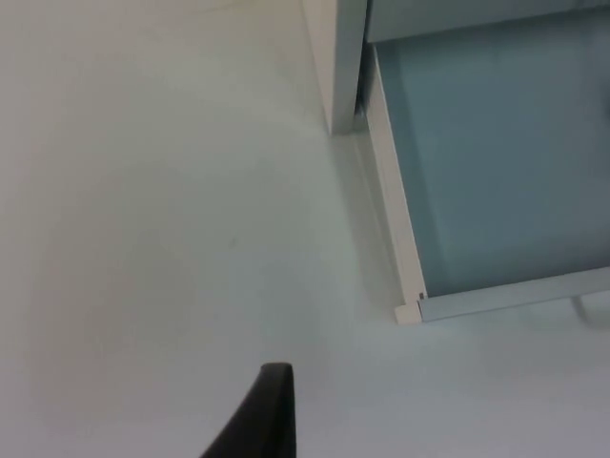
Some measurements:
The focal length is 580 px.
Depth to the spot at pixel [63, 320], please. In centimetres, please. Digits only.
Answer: 38.2
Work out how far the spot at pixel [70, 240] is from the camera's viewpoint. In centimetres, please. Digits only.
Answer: 39.9
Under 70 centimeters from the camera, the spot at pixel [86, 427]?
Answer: yes
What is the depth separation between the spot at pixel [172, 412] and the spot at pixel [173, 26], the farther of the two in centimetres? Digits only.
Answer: 9.0
